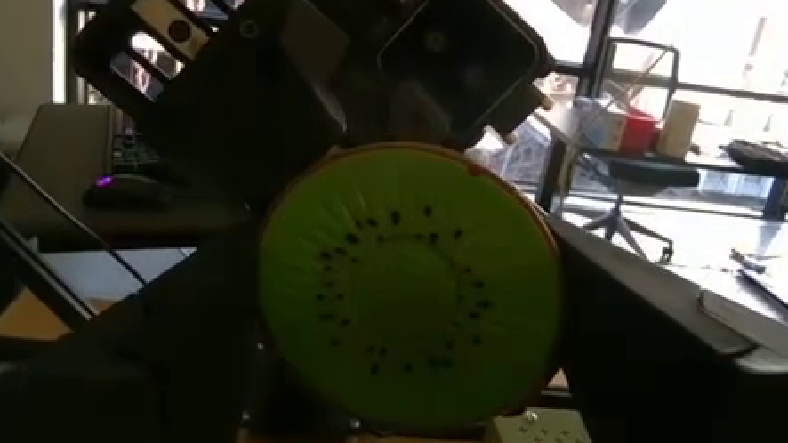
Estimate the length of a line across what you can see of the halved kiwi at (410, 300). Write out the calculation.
Actual size ≈ 4.6 cm
Edge pixels: (410, 144), (410, 426)
Apparent size = 426 - 144 = 282 px
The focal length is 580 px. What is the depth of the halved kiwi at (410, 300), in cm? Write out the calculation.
Depth = focal length × actual size / apparent size = 580 × 4.6 / 282 = 9.5 cm
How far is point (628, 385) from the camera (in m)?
0.074
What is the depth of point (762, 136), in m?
2.580
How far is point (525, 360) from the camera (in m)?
0.091
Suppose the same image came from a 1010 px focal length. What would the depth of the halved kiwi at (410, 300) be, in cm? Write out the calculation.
Depth = focal length × actual size / apparent size = 1010 × 4.6 / 282 = 16.5 cm
